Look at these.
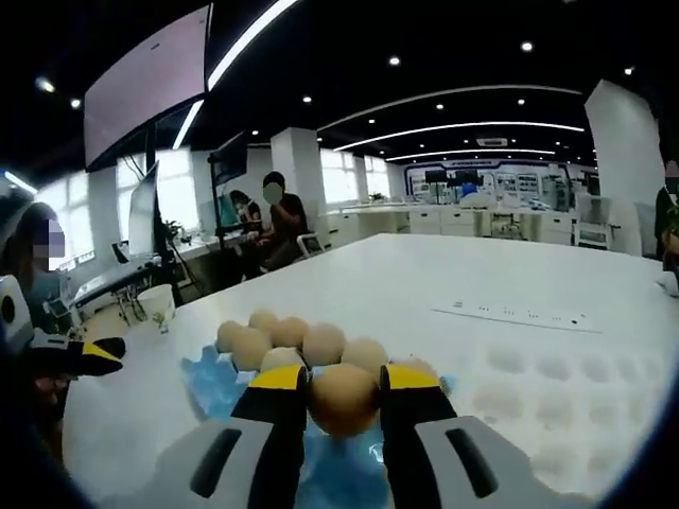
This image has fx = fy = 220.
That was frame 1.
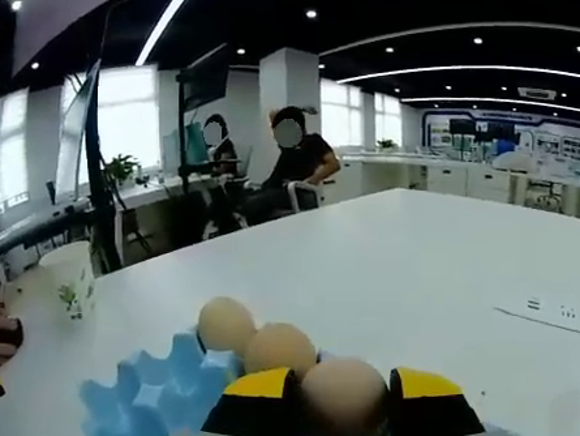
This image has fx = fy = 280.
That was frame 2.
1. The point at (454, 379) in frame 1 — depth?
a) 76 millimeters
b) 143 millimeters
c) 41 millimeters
b
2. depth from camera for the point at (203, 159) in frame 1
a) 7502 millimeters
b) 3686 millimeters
b
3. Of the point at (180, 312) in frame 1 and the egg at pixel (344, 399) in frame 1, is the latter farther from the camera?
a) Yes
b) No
b
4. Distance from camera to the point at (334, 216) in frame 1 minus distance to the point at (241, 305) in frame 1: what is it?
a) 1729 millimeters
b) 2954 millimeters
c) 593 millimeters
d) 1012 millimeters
b
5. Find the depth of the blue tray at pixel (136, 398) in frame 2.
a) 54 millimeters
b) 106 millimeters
b
